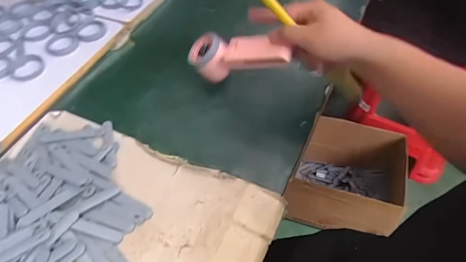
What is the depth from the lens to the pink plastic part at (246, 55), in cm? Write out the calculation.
Edges: (187, 56), (290, 61)
Physical size across the line of sight ≈ 15.1 cm
Size in pixels = sqrt((290 - 187)^2 + (61 - 56)^2) = 103 px
Focal length ≈ 340 px
Distance from the camera = focal length * physical size / size in pixels = 340 * 15.1 / 103 = 49.8 cm
